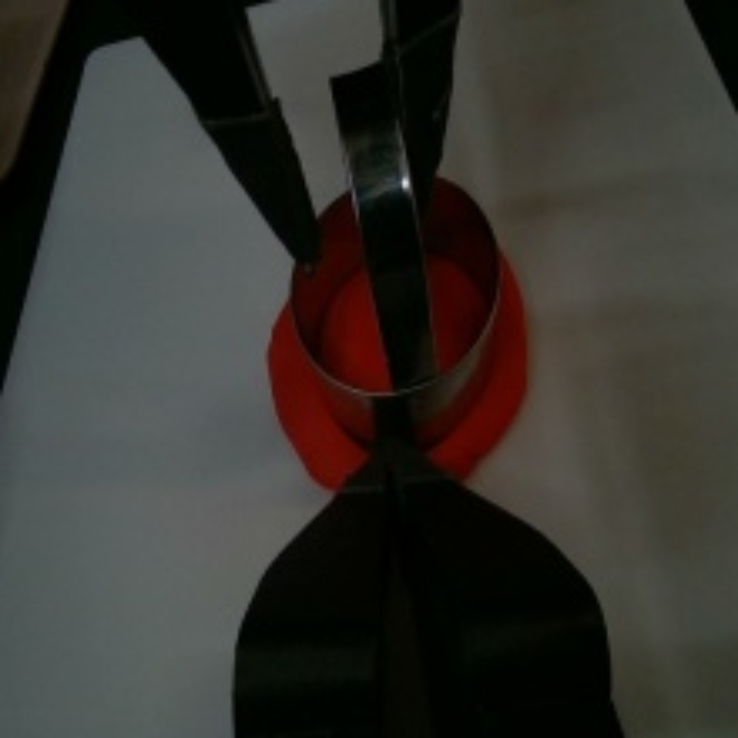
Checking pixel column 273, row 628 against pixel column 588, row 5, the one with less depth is pixel column 273, row 628.
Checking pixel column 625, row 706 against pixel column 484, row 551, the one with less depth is pixel column 484, row 551.
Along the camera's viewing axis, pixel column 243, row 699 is 69mm out.
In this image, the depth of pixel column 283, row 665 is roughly 69mm.
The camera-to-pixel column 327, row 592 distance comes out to 79mm.
